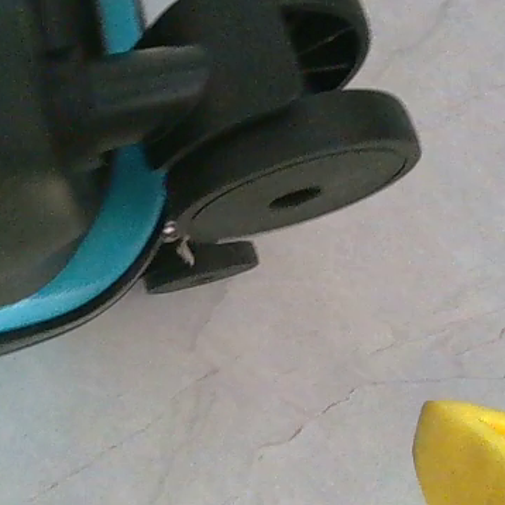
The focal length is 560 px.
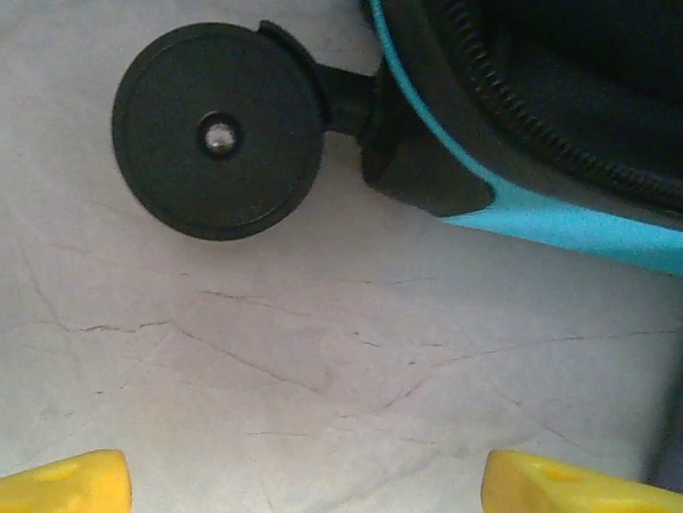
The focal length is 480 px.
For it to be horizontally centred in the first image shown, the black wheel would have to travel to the left.
